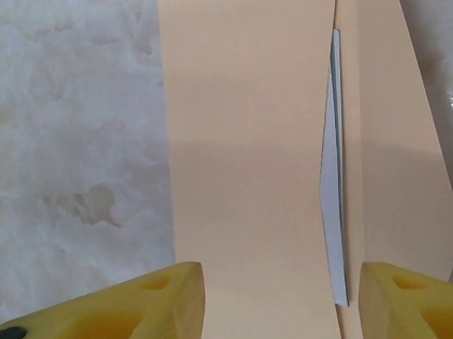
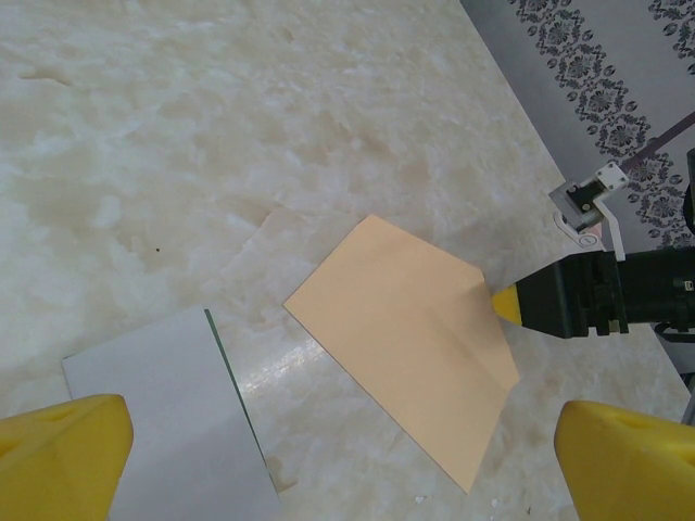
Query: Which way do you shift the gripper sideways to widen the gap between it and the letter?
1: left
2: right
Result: 2
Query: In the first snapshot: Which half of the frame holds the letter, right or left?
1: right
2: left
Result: 1
